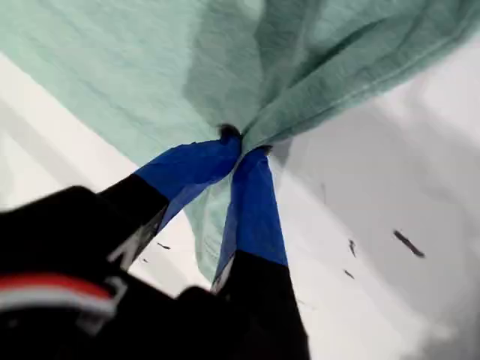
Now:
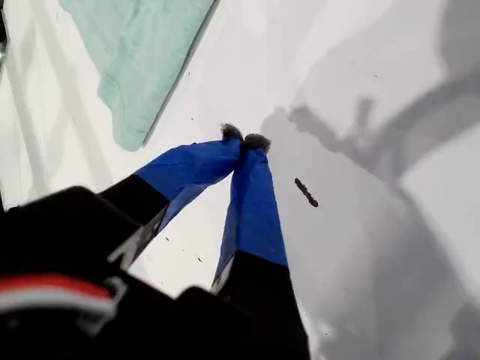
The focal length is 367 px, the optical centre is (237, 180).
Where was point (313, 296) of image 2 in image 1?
[424, 325]
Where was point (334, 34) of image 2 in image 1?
[466, 117]
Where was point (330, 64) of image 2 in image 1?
[460, 145]
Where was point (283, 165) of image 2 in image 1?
[393, 225]
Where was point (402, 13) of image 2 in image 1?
out of view
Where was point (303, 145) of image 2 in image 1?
[418, 210]
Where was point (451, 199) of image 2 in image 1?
out of view
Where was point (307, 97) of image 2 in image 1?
[427, 171]
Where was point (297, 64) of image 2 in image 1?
[413, 137]
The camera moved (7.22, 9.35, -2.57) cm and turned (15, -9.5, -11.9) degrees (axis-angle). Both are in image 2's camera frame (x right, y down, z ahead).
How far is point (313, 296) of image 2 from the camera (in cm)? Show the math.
Match in image 1: (424, 325)
Lens distortion: small
With the camera's turn undone = (424, 325) rotated by (-15, 9.5, 11.9) degrees = (496, 536)
Disparity in y = 536 - 296 = 240 px
Pixels from centre = 536 - 180 = 356 px
Depth = (focal length · move down - pixels from centre · move ahead) / disparity = (367 · 9.35 - 356 · (-2.57)) / 240 = (3431.45 - (-914.92)) / 240 = 4346.37 / 240 = 18.1 cm
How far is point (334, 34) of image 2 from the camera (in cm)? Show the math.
Match in image 1: (466, 117)
Lens distortion: small
With the camera's turn undone = (466, 117) rotated by (-15, 9.5, 11.9) degrees = (562, 274)
Disparity in y = 274 - 34 = 240 px
Pixels from centre = 274 - 180 = 94 px
Depth = (focal length · move down - pixels from centre · move ahead) / disparity = (367 · 9.35 - 94 · (-2.57)) / 240 = (3431.45 - (-241.58)) / 240 = 3673.03 / 240 = 15.3 cm
